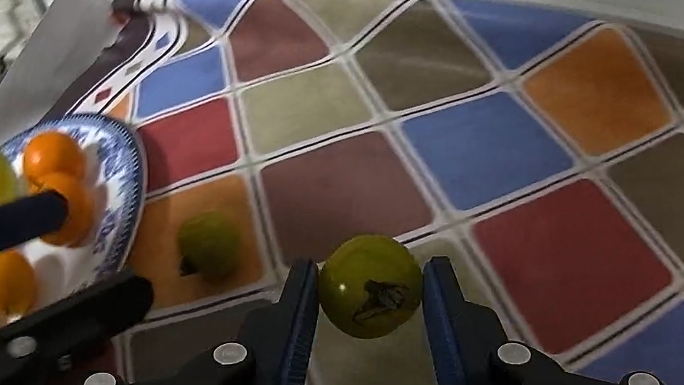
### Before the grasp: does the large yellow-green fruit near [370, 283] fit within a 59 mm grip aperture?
yes

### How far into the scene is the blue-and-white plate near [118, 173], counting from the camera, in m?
0.221 m

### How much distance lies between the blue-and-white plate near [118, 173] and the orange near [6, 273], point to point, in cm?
8.8 cm

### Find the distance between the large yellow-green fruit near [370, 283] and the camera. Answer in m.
0.111 m

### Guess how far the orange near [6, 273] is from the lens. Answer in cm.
15.4 cm

